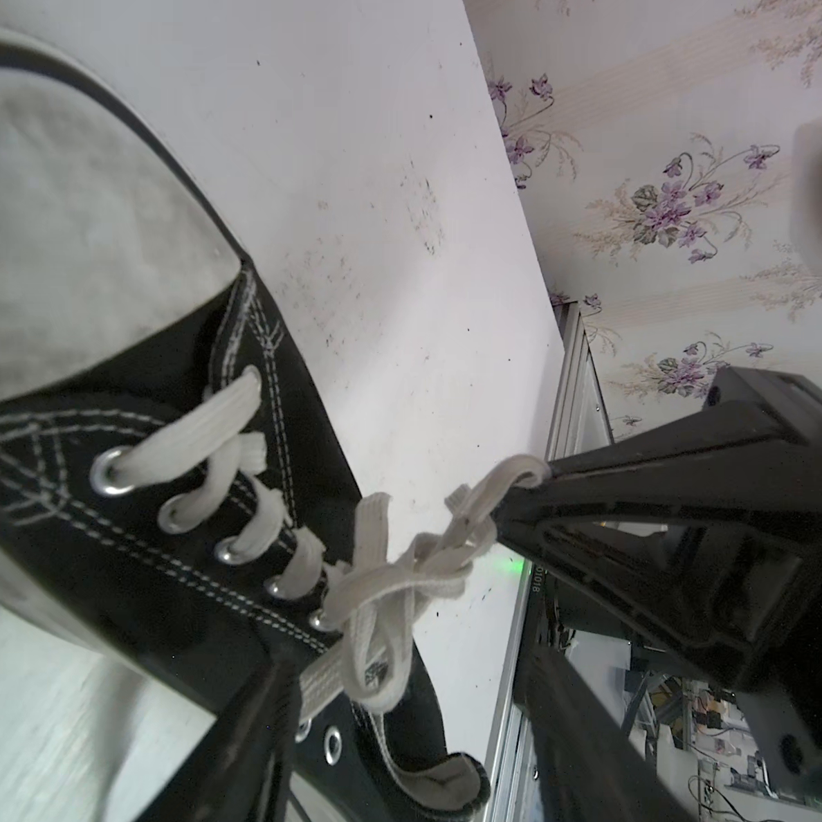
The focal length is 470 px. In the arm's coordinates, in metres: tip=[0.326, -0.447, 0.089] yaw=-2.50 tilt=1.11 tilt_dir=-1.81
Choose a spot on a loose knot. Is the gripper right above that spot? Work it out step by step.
Loose knot: pixel (394, 582)
Where the gripper would land: (340, 652)
Error right in the image ≈ 0.008 m
Error up in the image ≈ 0.014 m
Image right, in the arm's axes = (cos(yaw), sin(yaw)) = (cos(-2.50), sin(-2.50)) = (-0.801, -0.598)
Image up, in the arm's axes = (-sin(yaw), cos(yaw)) = (0.598, -0.801)
Move = error right × image right + error up × image up = 0.008 × (-0.801, -0.598) + 0.014 × (0.598, -0.801) = (0.002, -0.016) m
Goal = tip + move = (0.326, -0.447) + (0.002, -0.016) = (0.328, -0.463) m
Distance to move = √(0.002² + (-0.016)²) = 0.016 m
Lined up (within 0.02 m)? 0.016 < 0.02, so yes
